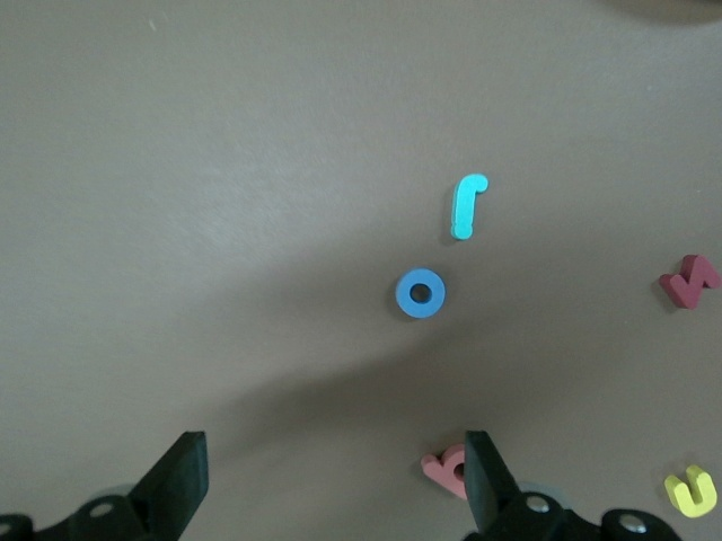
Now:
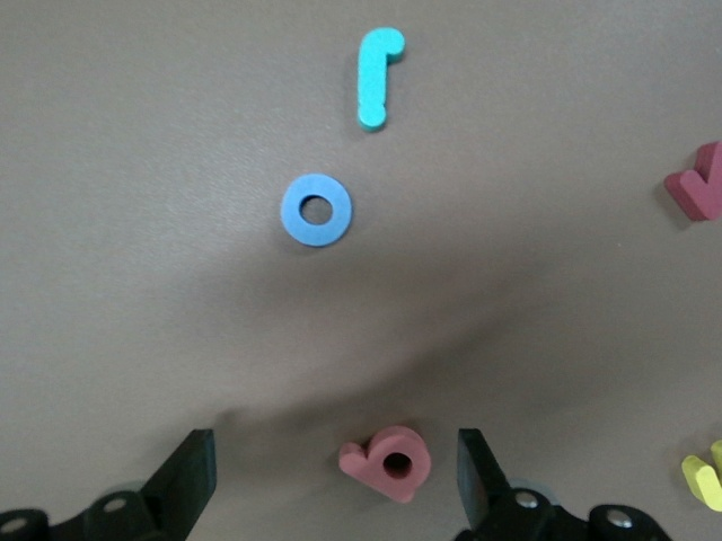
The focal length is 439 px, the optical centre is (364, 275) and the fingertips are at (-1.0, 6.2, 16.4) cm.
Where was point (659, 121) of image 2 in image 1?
[657, 237]
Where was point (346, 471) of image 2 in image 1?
[430, 476]
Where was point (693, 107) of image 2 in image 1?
[681, 229]
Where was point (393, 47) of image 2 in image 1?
[480, 187]
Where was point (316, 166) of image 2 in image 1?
[422, 262]
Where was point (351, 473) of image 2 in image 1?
[433, 478]
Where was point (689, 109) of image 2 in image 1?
[678, 231]
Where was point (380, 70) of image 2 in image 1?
[471, 202]
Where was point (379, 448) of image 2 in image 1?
[451, 460]
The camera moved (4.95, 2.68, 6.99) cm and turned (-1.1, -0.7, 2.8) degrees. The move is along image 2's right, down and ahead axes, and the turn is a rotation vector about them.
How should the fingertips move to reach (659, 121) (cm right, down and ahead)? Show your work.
In image 1: (657, 237)
Lens distortion: small
Corrected for the turn = (657, 237) rotated by (1.1, 0.7, -2.8) degrees = (663, 214)
Parallax in y = 214 - 121 = 93 px
Pixels from centre = 214 - 275 = -61 px
Depth = (focal length * move down - pixels from centre * move ahead) / parallax = (439 * 2.68 - (-61) * 6.99) / 93 = (1176.52 - (-426.39)) / 93 = 1602.91 / 93 = 17.2 cm
Right of the camera ~ 11.7 cm
Down from the camera ~ -6.2 cm
Offset = (right, down, depth) - fingertips = (11.7, -6.2, 17.2) - (-1.0, 6.2, 16.4) = (12.7, -12.4, 0.8) cm
Between the fingers? no
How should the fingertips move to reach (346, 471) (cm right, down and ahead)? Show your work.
In image 1: (430, 476)
Lens distortion: small
Corrected for the turn = (430, 476) rotated by (1.1, 0.7, -2.8) degrees = (444, 463)
Parallax in x = 444 - 346 = 98 px
Pixels from centre = 444 - 364 = 80 px
Depth = (focal length * move right - pixels from centre * move ahead) / parallax = (439 * 4.95 - 80 * 6.99) / 98 = (2173.05 - 559.2) / 98 = 1613.85 / 98 = 16.5 cm
Right of the camera = (x - centre x) * depth / focal length = (346 - 364) * 16.5 / 439 = -0.7 cm
Down from the camera = (y - centre y) * depth / focal length = (471 - 275) * 16.5 / 439 = 7.4 cm
Offset = (right, down, depth) - fingertips = (-0.7, 7.4, 16.5) - (-1.0, 6.2, 16.4) = (0.3, 1.2, 0.1) cm
Between the fingers? maybe
